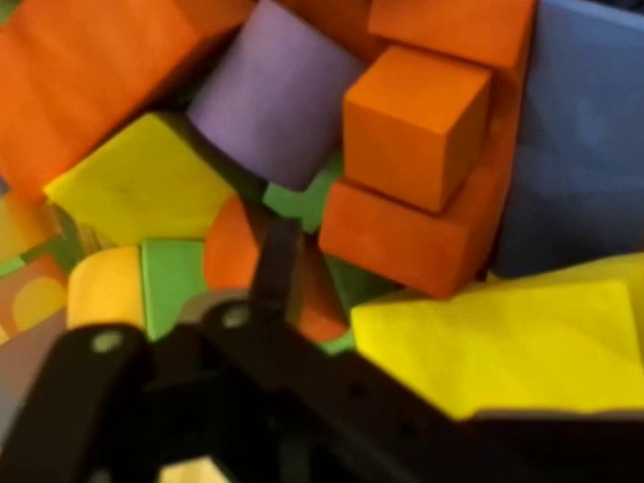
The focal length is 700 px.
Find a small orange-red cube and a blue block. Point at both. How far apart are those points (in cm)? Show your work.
Small orange-red cube: pixel (416, 128), depth ≈ 15.0 cm
Blue block: pixel (603, 139), depth ≈ 15.9 cm
Gap across the image ≈ 4.3 cm
Depth gap = 15.9 - 15.0 = 0.9 cm
Distance = sqrt(gap across the image^2 + depth gap^2) = sqrt(4.3^2 + 0.9^2) = 4.4 cm
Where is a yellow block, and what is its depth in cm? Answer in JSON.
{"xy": [502, 341], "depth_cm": 15.9}
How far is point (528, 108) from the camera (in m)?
0.165
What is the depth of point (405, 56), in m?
0.165
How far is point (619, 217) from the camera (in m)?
0.166
